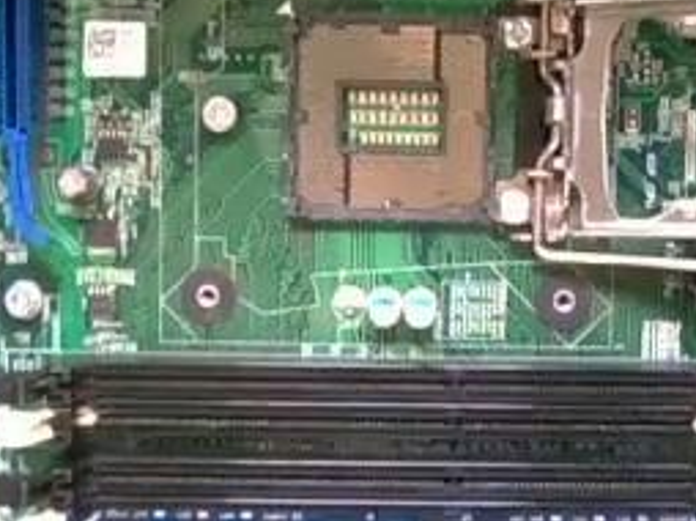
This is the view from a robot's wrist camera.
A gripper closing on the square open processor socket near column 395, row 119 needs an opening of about 40 millimeters.
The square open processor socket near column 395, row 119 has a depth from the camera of 226 millimeters.
